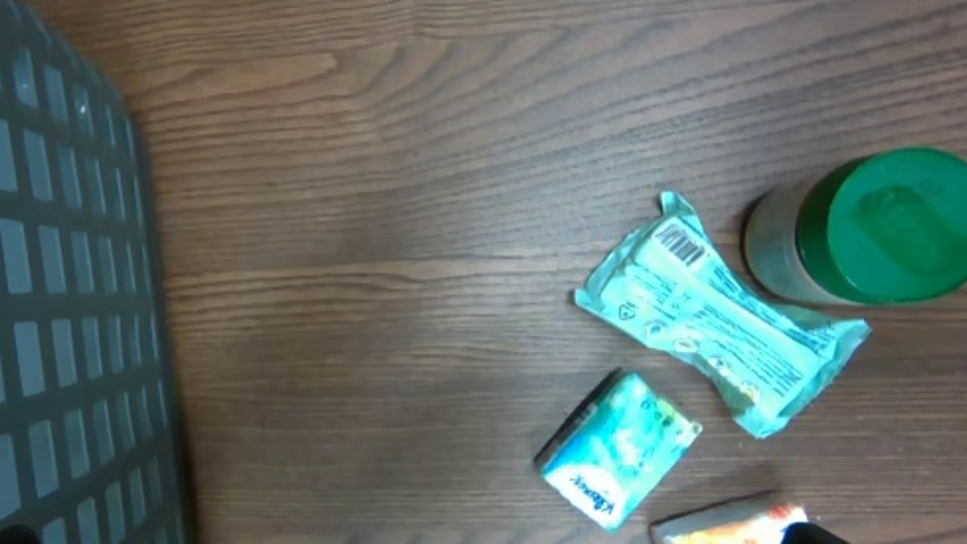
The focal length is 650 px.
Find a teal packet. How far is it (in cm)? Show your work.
Location: (772, 351)
Endpoints: (623, 241), (823, 389)
Apparent size = √((823 − 623)² + (389 − 241)²) = 249 px
Actual size ≈ 12.4 cm
Distance = focal length × actual size / apparent size = 650 × 12.4 / 249 = 32.4 cm
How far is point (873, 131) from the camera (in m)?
0.340
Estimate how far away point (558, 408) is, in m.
0.370
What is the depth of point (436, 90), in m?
0.366
